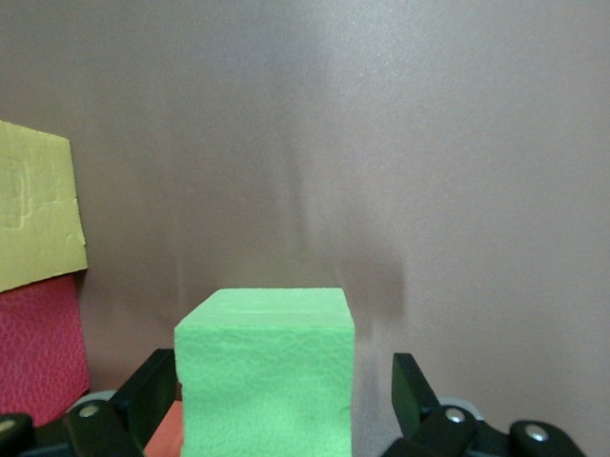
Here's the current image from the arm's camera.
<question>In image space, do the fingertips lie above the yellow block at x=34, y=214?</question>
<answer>No</answer>
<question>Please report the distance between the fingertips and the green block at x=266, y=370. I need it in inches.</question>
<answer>2.1 in</answer>
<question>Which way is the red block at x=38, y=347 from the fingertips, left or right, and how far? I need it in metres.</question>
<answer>Left: 0.102 m</answer>
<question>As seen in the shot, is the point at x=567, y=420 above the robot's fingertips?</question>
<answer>No</answer>
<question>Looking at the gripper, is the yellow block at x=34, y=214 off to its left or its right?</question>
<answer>Left</answer>
